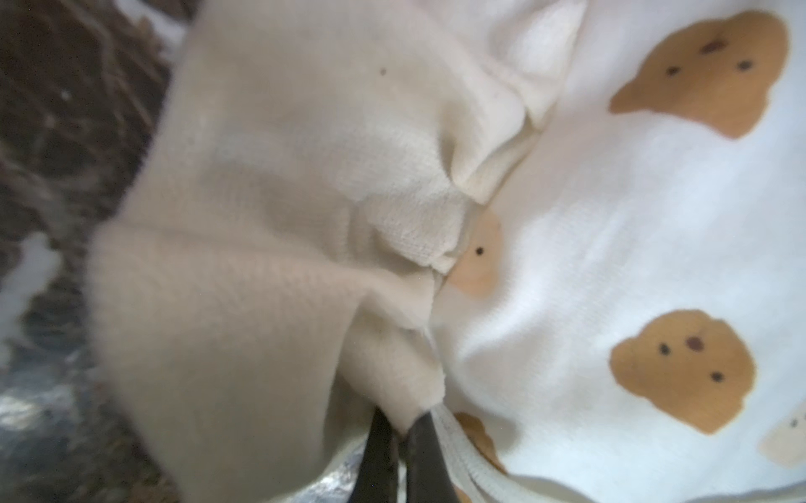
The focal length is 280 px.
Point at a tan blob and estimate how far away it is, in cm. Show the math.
Pixel: (686, 365)
Opposite edges: (659, 409), (711, 318)
Apparent size = sqrt((711 - 659)^2 + (409 - 318)^2) = 105 px
True size: about 2.6 cm
Depth = focal length * true size / apparent size = 280 * 2.6 / 105 = 6.9 cm
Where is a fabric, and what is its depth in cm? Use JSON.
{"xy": [351, 119], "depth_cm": 7.5}
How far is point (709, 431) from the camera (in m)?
0.073
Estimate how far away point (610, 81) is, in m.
0.079
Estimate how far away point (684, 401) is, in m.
0.073
